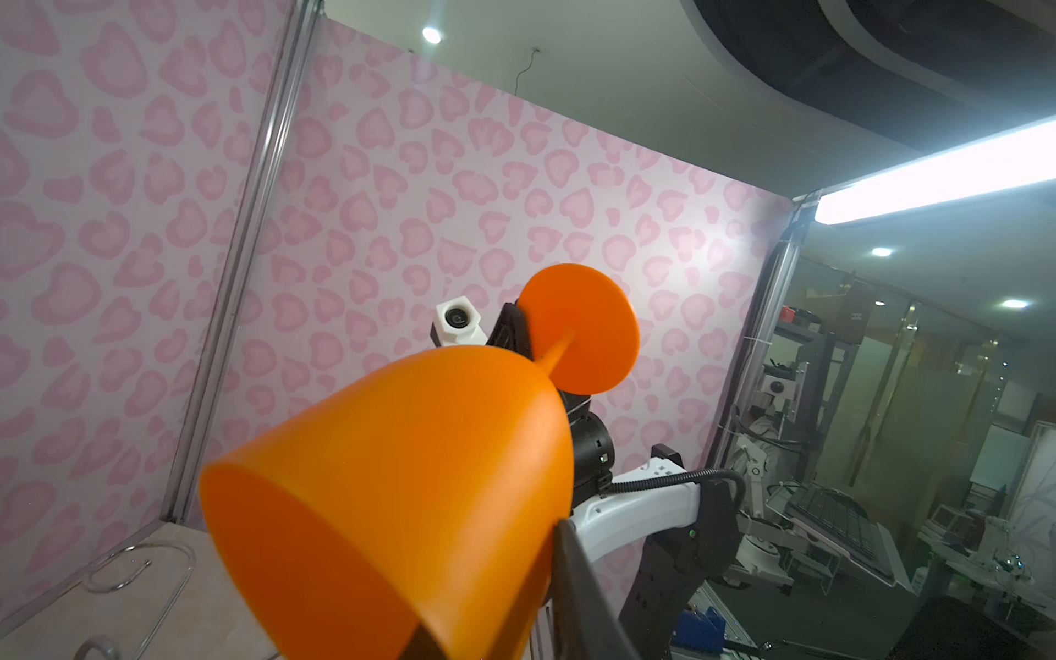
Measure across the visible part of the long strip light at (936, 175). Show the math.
Actual size ≈ 6.5 cm
Opposite edges: (931, 156), (945, 201)
Size in pixels = √((945 − 931)² + (201 − 156)²) = 47 px
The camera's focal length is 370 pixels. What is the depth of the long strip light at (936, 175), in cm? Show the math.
Distance from the camera = focal length × actual size ÷ size in pixels = 370 × 6.5 ÷ 47 = 51.2 cm
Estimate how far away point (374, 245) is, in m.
0.736
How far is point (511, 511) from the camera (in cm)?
7.4
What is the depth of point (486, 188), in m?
0.748
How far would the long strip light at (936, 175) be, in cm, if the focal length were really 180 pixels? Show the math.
Distance from the camera = focal length × actual size ÷ size in pixels = 180 × 6.5 ÷ 47 = 24.9 cm
